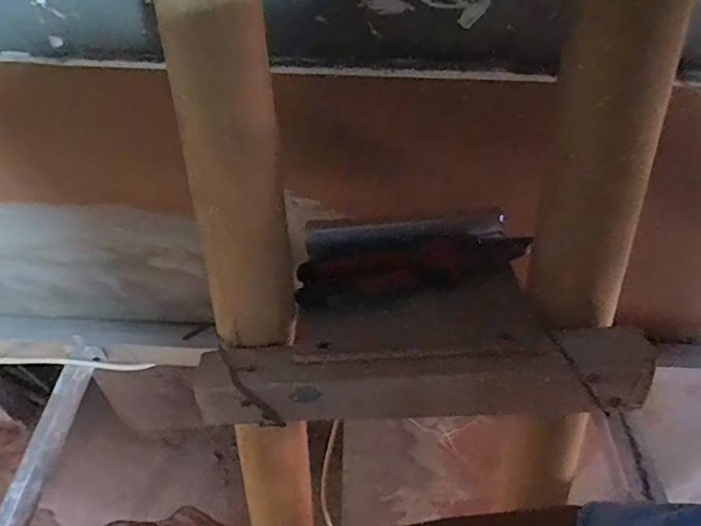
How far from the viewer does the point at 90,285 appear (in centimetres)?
59.4

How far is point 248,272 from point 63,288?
0.334 metres

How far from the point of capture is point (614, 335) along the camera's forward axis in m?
0.382

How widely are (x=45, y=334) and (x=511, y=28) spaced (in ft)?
1.911

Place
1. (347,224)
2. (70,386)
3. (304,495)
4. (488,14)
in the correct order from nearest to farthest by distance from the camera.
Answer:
(488,14) → (347,224) → (304,495) → (70,386)

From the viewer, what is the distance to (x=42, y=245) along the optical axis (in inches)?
22.10

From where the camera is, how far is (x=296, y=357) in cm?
38.1

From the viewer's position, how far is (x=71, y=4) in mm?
372

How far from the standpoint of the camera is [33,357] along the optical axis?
0.617 metres

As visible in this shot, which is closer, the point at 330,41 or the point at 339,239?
the point at 330,41

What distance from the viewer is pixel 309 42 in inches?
14.92

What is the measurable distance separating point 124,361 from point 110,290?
8.9cm

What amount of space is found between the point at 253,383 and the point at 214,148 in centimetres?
16.2

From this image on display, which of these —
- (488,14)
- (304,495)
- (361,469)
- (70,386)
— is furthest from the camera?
(361,469)

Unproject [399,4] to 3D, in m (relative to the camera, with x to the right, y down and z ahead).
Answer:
(0.034, -0.177, 0.365)

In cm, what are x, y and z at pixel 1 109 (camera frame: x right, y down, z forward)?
(-29.6, -13.0, 45.2)

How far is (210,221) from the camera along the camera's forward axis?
359 mm

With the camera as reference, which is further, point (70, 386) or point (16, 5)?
point (70, 386)

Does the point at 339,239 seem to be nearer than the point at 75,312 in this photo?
Yes

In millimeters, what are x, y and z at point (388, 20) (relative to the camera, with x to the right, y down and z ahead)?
(27, -170, 373)

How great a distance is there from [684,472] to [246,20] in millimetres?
968

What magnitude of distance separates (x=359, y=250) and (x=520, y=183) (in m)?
0.139

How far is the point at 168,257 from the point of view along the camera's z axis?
0.557 meters
